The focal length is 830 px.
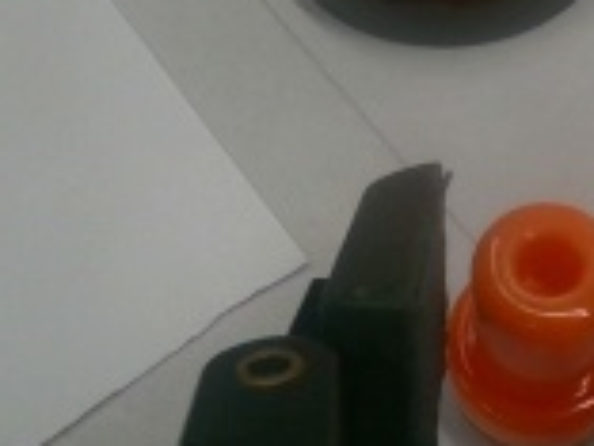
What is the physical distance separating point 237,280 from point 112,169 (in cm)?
3.4

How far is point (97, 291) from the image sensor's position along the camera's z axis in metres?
0.146

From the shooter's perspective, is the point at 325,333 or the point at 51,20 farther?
the point at 51,20

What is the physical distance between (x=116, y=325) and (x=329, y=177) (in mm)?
42

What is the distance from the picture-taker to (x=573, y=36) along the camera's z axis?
0.151 metres

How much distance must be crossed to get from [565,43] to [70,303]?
0.098 metres

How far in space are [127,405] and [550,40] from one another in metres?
0.097

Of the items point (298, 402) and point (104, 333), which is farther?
point (104, 333)

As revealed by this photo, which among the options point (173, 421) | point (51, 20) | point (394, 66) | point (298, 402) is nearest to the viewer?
point (298, 402)

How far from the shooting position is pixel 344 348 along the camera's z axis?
2.85 inches

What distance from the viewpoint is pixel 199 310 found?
0.140 meters

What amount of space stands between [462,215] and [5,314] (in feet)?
0.247

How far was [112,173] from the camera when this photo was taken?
157mm

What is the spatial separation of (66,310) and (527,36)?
0.309 feet

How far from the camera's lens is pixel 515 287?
9.1 centimetres

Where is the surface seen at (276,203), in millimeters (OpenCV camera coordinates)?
(-3, -3, 147)

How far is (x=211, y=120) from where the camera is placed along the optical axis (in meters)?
0.159

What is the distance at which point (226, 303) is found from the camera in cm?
14.0

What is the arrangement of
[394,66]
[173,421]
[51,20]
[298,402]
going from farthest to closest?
[51,20]
[394,66]
[173,421]
[298,402]

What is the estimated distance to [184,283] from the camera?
14.3cm

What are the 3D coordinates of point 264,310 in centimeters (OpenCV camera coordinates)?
(-0.4, 1.4, 13.8)

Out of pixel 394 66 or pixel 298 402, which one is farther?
pixel 394 66

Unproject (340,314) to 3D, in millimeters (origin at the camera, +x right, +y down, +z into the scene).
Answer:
(4, 8, 72)
